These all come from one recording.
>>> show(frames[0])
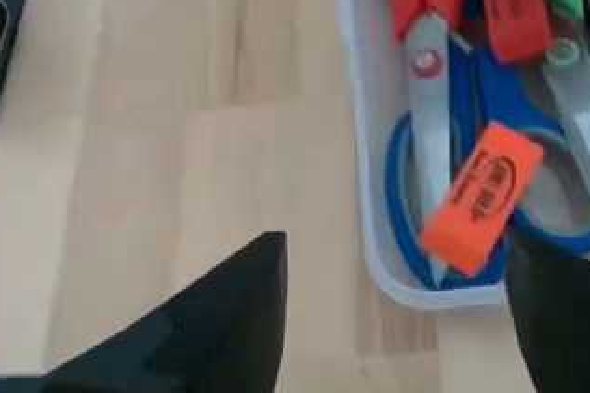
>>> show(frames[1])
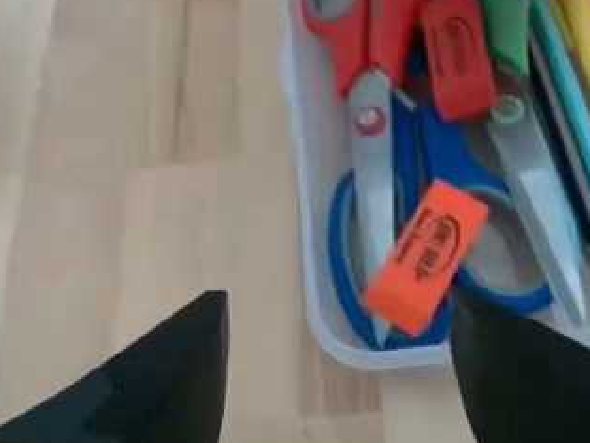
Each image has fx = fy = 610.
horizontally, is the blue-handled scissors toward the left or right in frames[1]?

right

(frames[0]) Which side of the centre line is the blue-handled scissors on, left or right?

right

